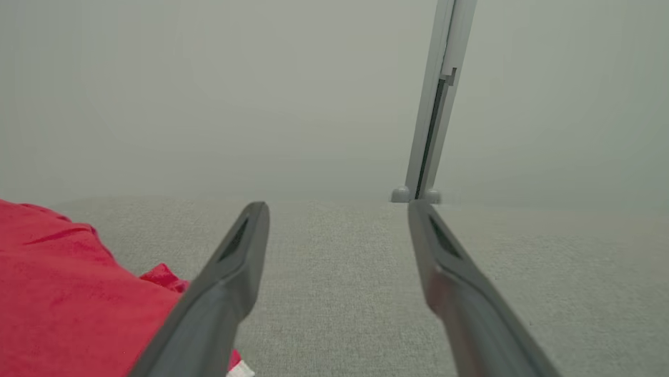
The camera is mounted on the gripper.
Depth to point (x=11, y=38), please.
Around 601 mm.
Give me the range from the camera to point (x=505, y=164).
Around 744 mm.
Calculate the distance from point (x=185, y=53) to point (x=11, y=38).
Around 302 mm.
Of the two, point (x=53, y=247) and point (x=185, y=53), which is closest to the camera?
Point (x=53, y=247).
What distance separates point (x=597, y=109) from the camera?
Around 693 mm.
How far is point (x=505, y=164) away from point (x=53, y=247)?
Around 764 mm.
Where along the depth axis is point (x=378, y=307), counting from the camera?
Around 265 mm.
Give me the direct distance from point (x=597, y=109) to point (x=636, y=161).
Around 178 mm.
